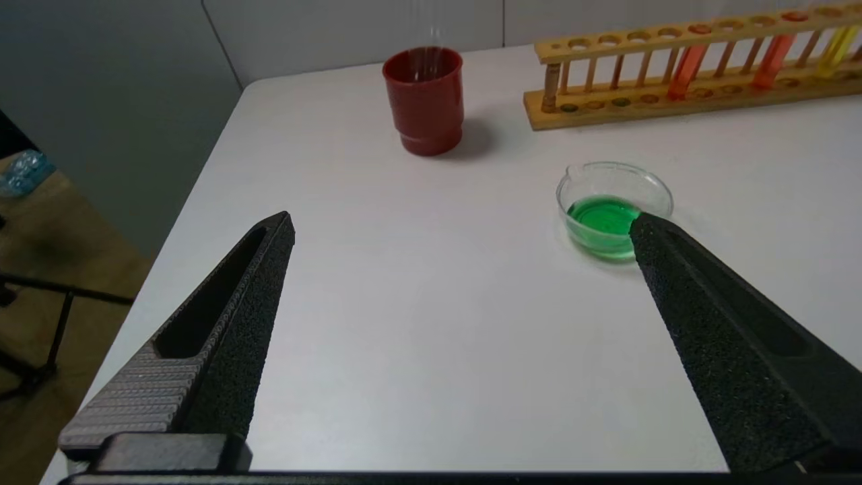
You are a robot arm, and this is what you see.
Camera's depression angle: 48 degrees
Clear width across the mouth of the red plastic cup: 76 mm
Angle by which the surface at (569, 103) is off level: 4 degrees
